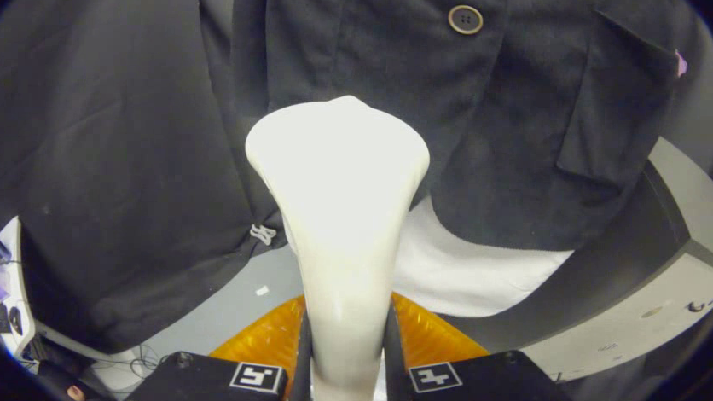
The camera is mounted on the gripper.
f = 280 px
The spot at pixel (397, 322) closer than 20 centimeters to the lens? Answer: Yes.
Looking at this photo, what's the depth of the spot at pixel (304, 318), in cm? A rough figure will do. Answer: Roughly 11 centimeters.
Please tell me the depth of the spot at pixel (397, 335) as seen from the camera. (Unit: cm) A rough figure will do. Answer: Roughly 10 centimeters.
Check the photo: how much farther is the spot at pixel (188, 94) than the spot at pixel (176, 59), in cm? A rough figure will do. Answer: Roughly 9 centimeters.
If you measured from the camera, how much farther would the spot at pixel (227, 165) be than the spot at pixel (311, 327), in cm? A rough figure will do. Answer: Roughly 75 centimeters.
